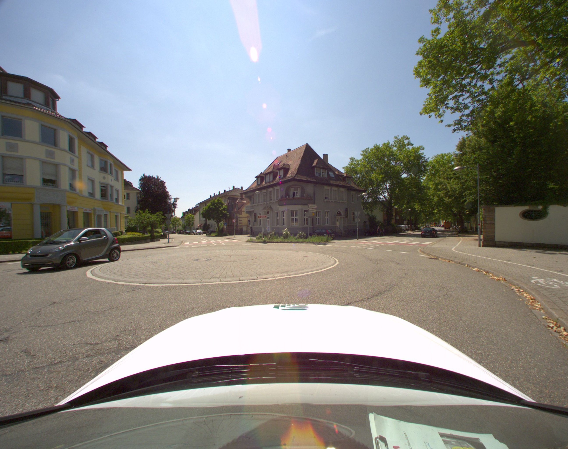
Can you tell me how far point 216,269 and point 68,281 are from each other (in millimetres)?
3918

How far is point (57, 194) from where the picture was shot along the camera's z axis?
18.4 m

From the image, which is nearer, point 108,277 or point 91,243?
point 108,277

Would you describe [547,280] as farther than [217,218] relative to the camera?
No

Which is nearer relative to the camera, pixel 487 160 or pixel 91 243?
pixel 91 243

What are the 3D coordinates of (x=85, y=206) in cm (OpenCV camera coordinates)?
(-2206, -175, 2313)

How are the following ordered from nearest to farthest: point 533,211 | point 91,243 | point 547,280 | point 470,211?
1. point 547,280
2. point 91,243
3. point 533,211
4. point 470,211

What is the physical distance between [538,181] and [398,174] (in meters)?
21.5

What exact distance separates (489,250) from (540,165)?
6180 mm

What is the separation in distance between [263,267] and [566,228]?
56.9 feet

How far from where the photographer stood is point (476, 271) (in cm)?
716

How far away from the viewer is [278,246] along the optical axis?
1836 centimetres

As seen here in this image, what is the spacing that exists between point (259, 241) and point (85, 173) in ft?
67.9

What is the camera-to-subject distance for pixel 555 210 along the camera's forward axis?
40.7 feet

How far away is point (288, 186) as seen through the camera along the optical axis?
30764 millimetres

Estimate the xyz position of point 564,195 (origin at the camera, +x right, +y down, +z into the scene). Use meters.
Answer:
(16.20, -1.60, 12.45)

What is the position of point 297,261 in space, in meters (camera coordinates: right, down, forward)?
(0.39, 1.59, 9.03)

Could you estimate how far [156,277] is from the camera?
242 inches

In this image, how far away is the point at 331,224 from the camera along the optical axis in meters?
34.2

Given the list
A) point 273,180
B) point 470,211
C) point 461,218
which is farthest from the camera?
point 461,218

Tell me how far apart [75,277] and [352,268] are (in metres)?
8.82

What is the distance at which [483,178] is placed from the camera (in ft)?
50.3

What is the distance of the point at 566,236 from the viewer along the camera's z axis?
1207cm
